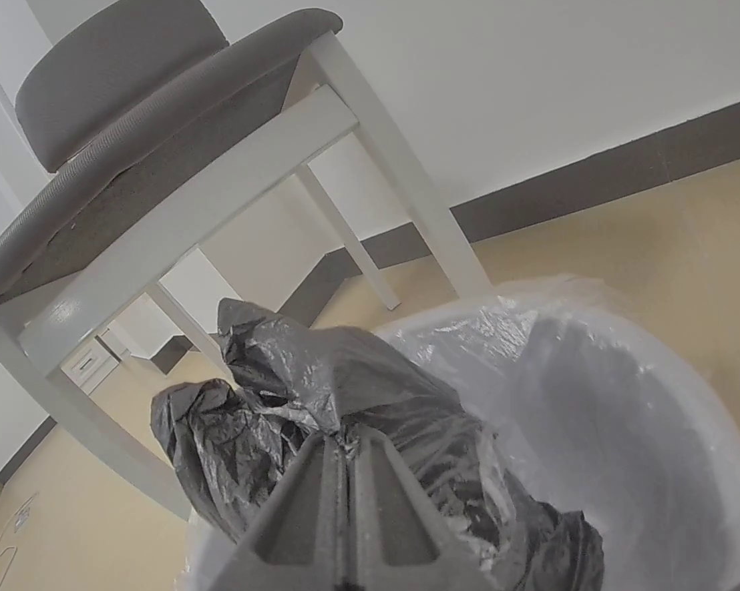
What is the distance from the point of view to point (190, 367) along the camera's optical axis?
3.877ft

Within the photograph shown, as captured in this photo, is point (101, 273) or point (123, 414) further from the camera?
point (123, 414)

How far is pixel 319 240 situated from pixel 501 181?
504mm

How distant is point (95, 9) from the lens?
1.669 feet

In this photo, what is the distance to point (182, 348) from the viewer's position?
4.378 ft

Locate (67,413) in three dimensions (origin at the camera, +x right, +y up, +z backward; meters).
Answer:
(-0.236, -0.102, -0.212)

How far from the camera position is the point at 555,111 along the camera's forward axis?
483 mm

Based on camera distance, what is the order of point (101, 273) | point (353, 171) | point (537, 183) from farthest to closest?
1. point (353, 171)
2. point (537, 183)
3. point (101, 273)

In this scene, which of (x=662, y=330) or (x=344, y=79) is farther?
(x=662, y=330)

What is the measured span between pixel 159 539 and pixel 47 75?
0.859 meters

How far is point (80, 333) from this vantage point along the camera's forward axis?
205mm

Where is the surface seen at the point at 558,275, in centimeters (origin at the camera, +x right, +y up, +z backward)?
(28.8, 2.5, -49.7)

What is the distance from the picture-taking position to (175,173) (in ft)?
0.722

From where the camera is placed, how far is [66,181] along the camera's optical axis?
15.6 centimetres

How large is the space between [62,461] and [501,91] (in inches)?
85.32

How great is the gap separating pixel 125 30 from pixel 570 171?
0.810 metres

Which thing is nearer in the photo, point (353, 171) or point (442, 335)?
point (442, 335)

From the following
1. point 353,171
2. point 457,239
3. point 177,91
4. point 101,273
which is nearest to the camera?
point 177,91

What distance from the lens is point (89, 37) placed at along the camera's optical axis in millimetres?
376

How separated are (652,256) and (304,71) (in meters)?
0.487

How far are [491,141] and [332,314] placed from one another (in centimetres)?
53.1

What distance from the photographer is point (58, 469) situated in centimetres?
117.5

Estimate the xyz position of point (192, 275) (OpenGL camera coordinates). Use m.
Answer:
(-0.441, 0.043, -0.801)
